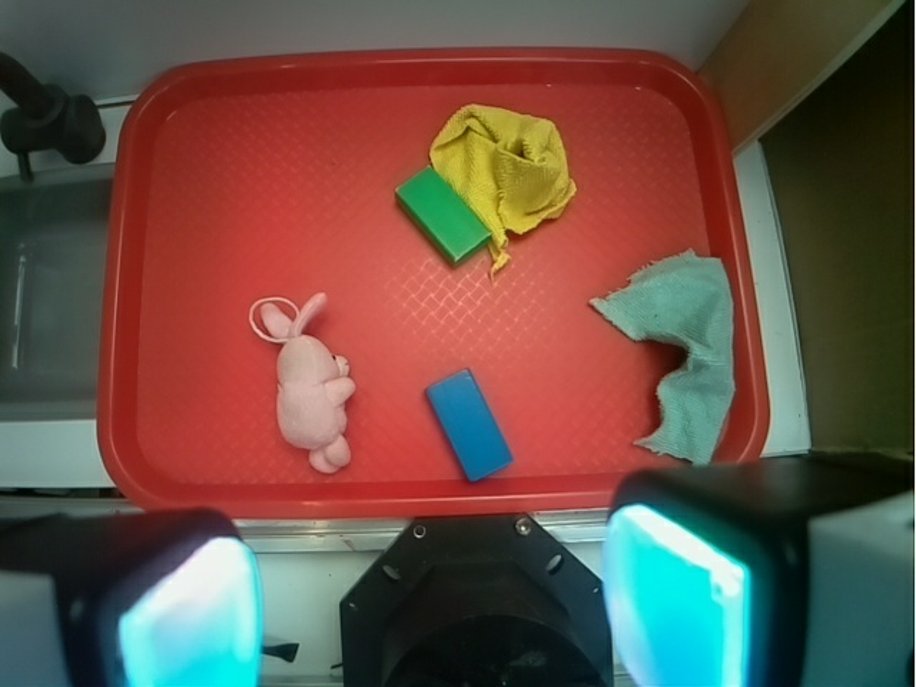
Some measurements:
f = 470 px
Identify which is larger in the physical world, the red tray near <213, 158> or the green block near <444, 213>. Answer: the red tray
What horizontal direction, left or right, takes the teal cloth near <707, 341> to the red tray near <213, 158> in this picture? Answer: left
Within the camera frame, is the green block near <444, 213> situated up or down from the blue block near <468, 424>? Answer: up
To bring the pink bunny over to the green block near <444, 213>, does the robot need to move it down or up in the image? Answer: up
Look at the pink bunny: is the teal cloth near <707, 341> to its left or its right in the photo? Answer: right
